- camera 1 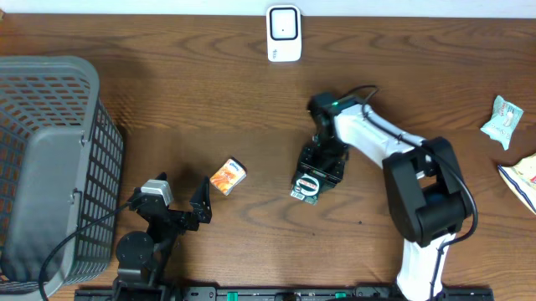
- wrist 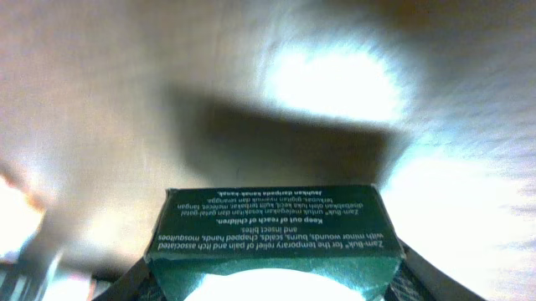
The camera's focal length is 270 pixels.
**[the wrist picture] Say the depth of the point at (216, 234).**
0.061 metres

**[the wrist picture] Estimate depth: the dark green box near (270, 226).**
0.062 metres

